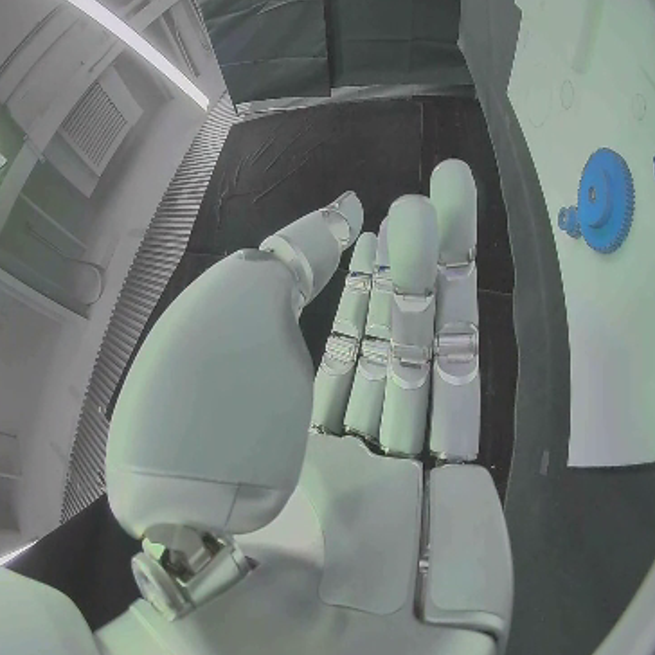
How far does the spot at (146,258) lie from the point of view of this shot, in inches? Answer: 41.3 inches
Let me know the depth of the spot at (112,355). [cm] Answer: 92.6 centimeters
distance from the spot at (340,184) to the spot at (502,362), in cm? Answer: 73.8 centimeters
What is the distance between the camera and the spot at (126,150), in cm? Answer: 116.1 centimeters
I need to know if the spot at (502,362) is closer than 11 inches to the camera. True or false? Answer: False
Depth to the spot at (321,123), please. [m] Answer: 0.994 meters
